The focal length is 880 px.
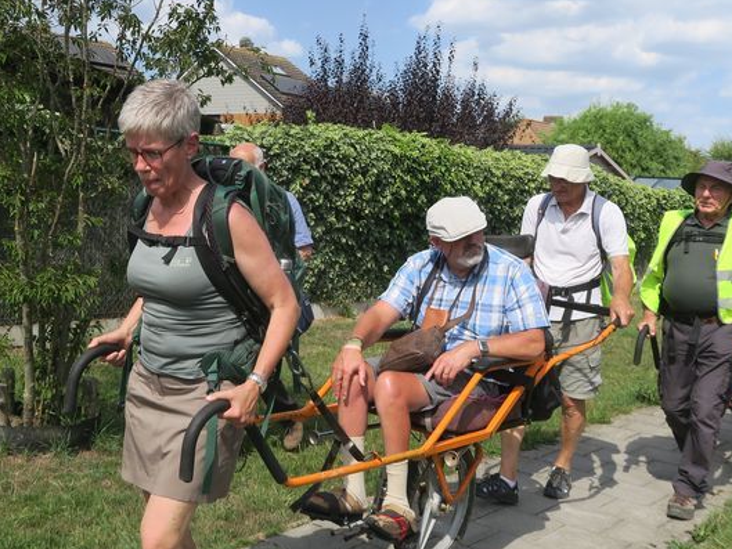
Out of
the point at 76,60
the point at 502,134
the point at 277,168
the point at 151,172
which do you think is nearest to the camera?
the point at 151,172

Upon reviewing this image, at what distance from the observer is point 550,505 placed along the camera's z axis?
5356mm

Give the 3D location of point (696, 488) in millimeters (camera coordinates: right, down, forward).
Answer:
(1992, 1291, 5300)

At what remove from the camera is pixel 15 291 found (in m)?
5.15

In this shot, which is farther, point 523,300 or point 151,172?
point 523,300

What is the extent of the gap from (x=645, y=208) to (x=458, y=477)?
18097 mm

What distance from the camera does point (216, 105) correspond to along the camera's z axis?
4191cm

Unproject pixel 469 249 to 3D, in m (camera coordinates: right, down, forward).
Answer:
(0.50, -0.12, 4.25)

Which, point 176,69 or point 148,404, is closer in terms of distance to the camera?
point 148,404

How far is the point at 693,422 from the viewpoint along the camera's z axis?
5.36m

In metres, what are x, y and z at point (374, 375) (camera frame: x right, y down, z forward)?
(0.04, 0.46, 4.00)

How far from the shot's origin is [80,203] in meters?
5.66

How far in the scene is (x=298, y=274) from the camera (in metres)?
3.54

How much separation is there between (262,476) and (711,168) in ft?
11.0

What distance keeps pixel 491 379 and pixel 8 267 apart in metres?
3.07

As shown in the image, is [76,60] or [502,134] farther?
[502,134]

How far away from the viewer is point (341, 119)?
18.1 metres

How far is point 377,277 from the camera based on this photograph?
41.3 ft

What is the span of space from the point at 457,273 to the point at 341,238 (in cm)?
746

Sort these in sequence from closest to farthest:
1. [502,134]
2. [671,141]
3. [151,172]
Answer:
1. [151,172]
2. [502,134]
3. [671,141]

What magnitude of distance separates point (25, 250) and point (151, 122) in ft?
10.2

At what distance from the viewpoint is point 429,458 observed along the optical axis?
4.13m

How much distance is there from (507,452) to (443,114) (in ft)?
46.0
